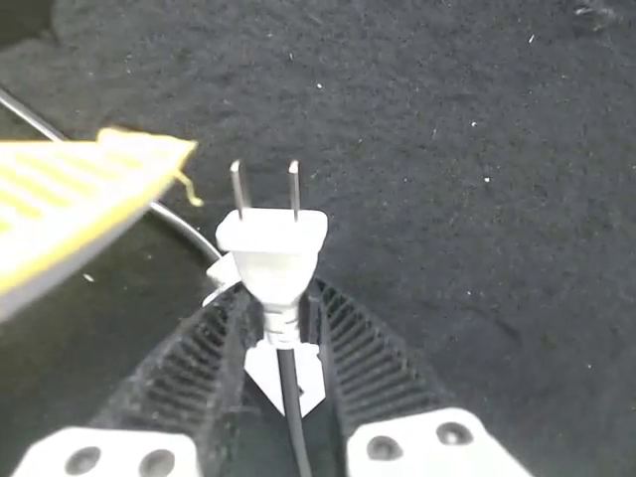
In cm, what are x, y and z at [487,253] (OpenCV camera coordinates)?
(6.8, 0.8, 17.6)

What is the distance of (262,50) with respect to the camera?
16.8 cm

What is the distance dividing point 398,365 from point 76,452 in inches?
2.33

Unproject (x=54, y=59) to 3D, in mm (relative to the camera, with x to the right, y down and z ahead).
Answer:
(-90, -60, 157)

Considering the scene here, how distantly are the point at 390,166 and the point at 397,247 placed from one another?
0.03 m

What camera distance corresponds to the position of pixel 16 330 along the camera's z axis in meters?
0.15

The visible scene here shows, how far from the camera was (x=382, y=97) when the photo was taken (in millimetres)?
173

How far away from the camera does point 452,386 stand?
0.559ft

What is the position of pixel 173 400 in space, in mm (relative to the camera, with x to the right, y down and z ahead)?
(-26, 31, 84)

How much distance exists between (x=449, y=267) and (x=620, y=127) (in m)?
0.10

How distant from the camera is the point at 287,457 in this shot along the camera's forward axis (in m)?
0.16

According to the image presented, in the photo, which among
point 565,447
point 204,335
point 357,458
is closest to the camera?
point 357,458

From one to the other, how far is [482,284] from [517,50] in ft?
0.31

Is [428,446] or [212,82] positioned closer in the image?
[428,446]

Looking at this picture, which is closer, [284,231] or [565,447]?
[284,231]

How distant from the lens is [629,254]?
0.18 metres

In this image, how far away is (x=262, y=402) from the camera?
0.16m

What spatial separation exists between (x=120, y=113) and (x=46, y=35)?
3.7cm

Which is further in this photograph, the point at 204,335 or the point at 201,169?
the point at 201,169

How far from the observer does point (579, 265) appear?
18.1cm

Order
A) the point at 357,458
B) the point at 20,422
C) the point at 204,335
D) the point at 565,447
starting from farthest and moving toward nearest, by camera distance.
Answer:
the point at 565,447
the point at 20,422
the point at 204,335
the point at 357,458

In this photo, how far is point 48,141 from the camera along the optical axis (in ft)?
0.51

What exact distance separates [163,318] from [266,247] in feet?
0.24
